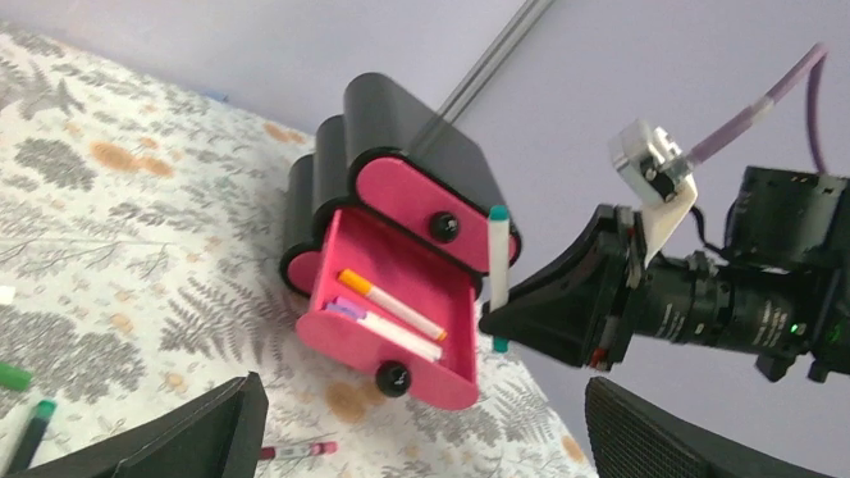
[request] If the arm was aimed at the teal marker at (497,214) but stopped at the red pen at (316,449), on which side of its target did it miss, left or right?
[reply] left
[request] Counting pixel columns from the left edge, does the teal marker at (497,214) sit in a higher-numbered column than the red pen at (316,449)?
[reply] yes
